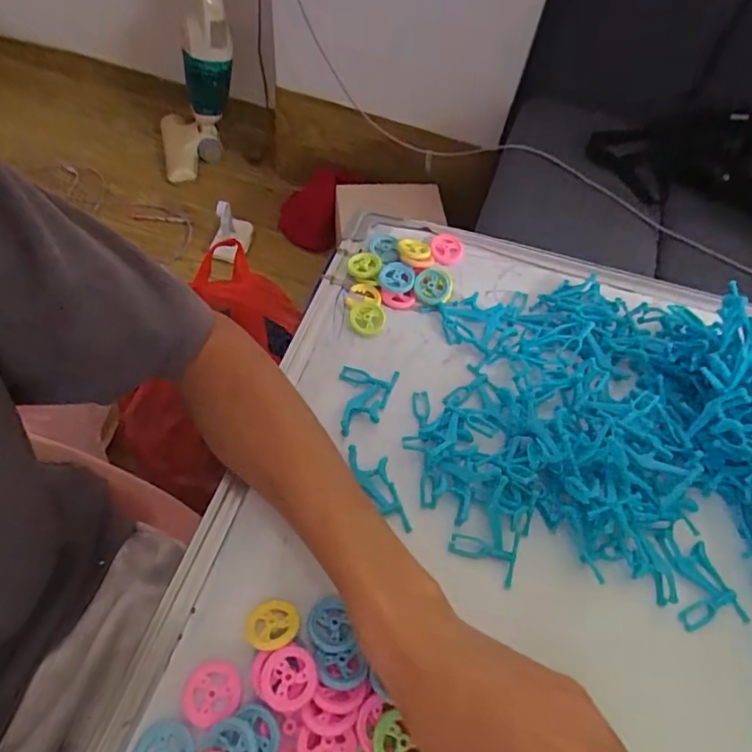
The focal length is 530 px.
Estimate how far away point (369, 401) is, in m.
0.378
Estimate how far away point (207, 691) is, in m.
0.276
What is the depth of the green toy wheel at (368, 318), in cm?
43.1
